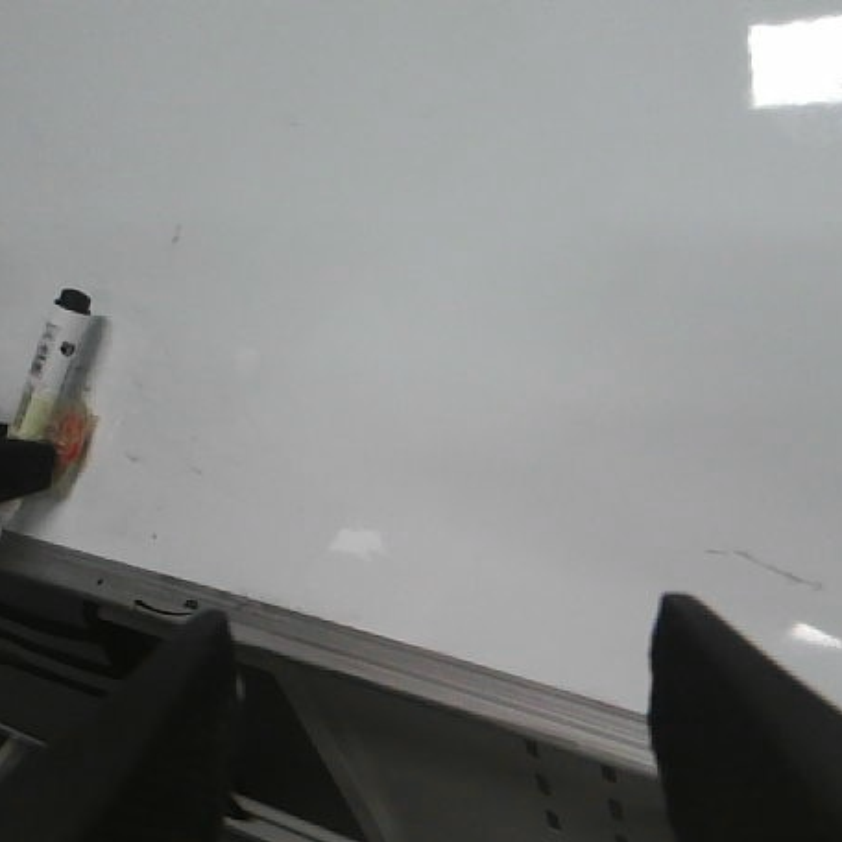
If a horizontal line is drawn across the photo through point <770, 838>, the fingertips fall above it.
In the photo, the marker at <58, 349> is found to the left of the gripper.
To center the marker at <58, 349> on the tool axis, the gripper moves 17.4 centimeters to the left and 4.4 centimeters down.
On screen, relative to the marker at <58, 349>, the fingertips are lower.
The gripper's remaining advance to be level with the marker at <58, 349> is 30.7 centimeters.
